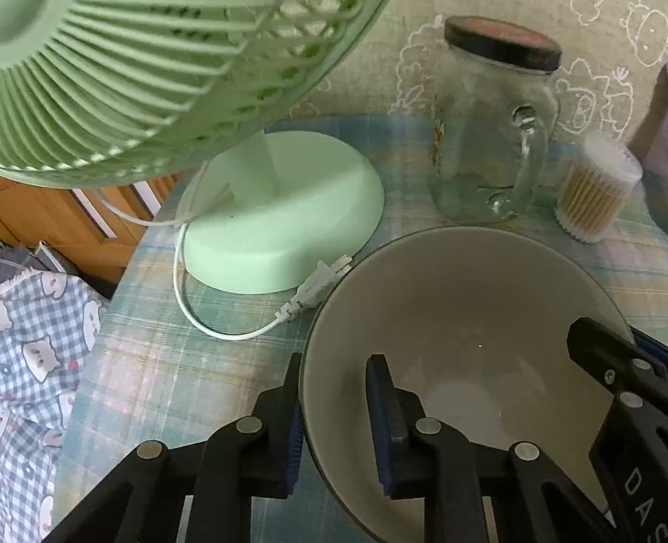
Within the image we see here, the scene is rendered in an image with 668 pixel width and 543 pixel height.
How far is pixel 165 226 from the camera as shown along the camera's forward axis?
0.847 feet

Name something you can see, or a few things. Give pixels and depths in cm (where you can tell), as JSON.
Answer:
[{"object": "pale bowl", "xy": [466, 331], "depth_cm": 14.4}, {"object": "checked cloth", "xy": [1, 363]}]

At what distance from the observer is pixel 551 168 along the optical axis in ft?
0.813

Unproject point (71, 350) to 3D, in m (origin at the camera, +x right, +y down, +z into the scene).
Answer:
(-0.497, 0.147, 0.462)

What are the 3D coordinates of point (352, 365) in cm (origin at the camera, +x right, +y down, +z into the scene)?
(0.7, 3.5, 11.8)

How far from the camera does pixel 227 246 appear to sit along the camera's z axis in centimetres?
21.3

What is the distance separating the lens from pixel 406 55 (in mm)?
243

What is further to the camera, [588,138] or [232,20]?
[588,138]

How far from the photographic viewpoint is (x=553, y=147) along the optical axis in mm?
265

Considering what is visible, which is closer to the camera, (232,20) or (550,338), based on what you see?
(232,20)

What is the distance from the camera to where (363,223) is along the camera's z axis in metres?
0.224

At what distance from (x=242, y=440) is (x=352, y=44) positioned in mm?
123

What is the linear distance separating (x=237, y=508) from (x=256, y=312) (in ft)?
0.510

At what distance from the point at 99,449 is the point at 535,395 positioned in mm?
258

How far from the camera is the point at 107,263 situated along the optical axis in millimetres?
571

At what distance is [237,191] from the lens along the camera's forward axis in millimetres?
221

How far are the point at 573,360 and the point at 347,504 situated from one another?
0.105m

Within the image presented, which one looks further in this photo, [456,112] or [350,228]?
[350,228]
